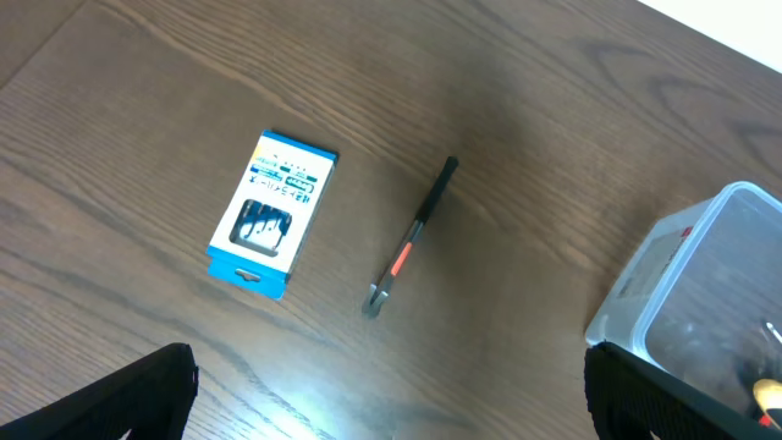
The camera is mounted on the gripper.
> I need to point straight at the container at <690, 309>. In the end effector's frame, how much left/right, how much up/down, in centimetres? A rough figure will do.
You'd move 31 cm to the right and 19 cm down.
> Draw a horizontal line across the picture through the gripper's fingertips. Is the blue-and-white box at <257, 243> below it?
No.
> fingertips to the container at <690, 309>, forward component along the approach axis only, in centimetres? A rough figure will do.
The container at <690, 309>: 25 cm.
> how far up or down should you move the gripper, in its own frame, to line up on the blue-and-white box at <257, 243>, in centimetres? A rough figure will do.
It's 11 cm down in the gripper's frame.
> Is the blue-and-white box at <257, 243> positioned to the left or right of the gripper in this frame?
Hmm, left.
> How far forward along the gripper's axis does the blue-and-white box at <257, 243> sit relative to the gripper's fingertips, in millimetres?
Around 253 mm forward.
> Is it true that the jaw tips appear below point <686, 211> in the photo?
Yes.
